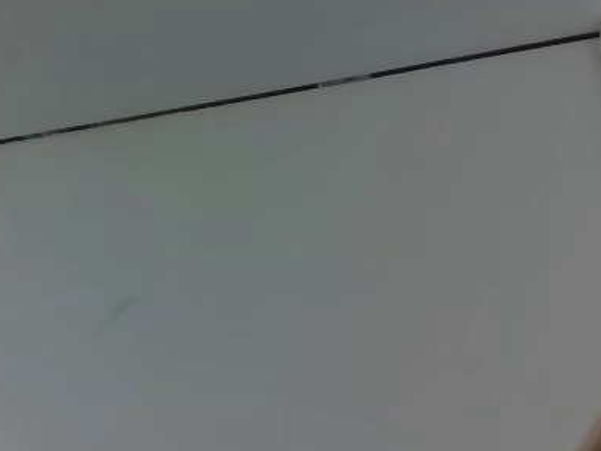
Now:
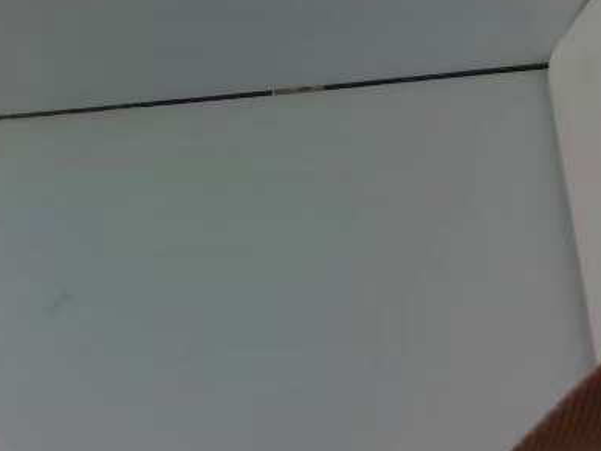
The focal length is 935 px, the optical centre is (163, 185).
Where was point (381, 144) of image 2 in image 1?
[432, 130]
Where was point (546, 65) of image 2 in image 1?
[597, 34]
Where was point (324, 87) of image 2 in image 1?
[371, 75]
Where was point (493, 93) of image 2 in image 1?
[544, 68]
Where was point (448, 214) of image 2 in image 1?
[507, 195]
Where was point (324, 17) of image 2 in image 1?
[363, 6]
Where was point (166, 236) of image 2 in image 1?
[220, 239]
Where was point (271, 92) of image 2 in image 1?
[315, 85]
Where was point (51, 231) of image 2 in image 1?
[105, 243]
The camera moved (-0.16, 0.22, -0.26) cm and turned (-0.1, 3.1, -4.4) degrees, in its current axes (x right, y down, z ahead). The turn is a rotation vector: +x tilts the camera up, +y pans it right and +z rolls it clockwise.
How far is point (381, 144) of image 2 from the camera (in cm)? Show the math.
In image 1: (432, 130)
Lens distortion: small
With the camera's turn undone = (432, 130) rotated by (0.1, -3.1, 4.4) degrees = (381, 148)
Disparity in y = 148 - 144 = 4 px, too small to triangulate
Depth by eye ≈ 80.4 cm
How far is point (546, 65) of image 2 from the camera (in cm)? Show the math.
In image 1: (597, 34)
Lens distortion: small
With the camera's turn undone = (597, 34) rotated by (0.1, -3.1, 4.4) degrees = (547, 67)
Disparity in y = 67 - 65 = 2 px, too small to triangulate
Depth by eye ≈ 79.1 cm
